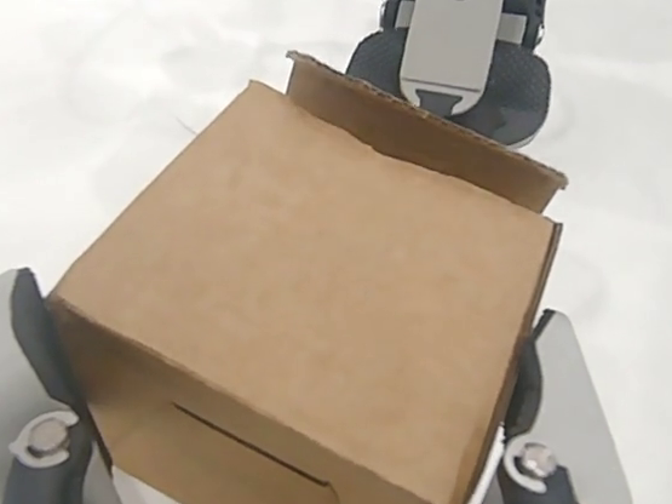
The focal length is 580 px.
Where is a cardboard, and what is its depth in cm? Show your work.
Position in the image: (296, 328)
Opposite edges: (112, 223), (504, 408)
Apparent span = sqrt((504 - 112)^2 + (408 - 223)^2) = 433 px
Actual span: about 7.9 cm
Depth = focal length * actual span / apparent span = 580 * 7.9 / 433 = 10.6 cm
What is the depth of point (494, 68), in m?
0.165
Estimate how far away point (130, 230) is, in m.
0.109
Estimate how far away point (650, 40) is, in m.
0.377
